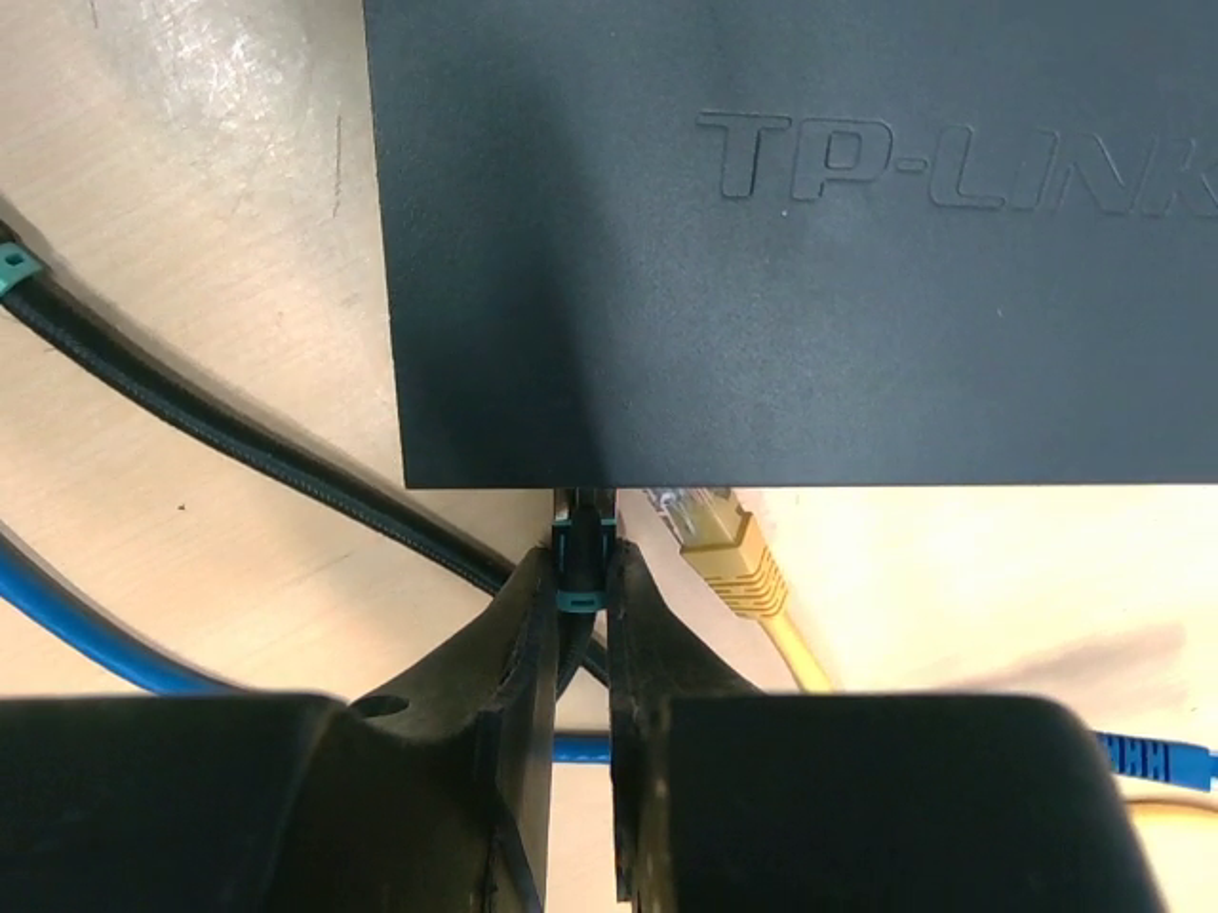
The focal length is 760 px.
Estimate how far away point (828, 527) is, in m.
0.154
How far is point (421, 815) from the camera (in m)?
0.042
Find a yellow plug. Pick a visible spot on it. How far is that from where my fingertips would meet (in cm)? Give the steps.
Where the fingertips would meet: at (585, 559), depth ≈ 14.9 cm
Yellow plug: at (720, 537), depth ≈ 13.2 cm
Ahead = object depth − fingertip depth = 13.2 − 14.9 = -1.7 cm
Right of the fingertips ≈ 2.4 cm
Down from the fingertips ≈ -0.6 cm
Distance = √(ahead² + right² + down²) = √((-1.7)² + 2.4² + (-0.6)²) = 3.0 cm
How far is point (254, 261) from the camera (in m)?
0.121
